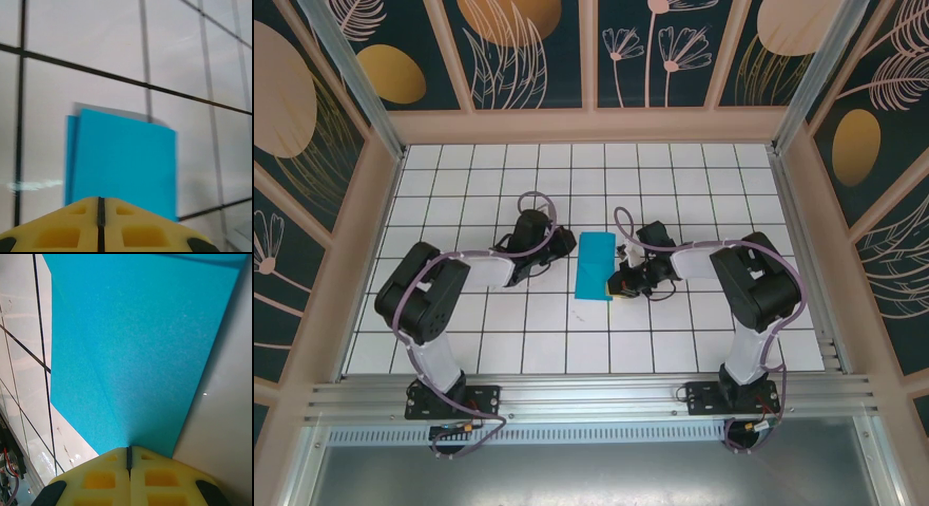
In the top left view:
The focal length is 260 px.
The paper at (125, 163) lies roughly 2.9 in from the fingertips.
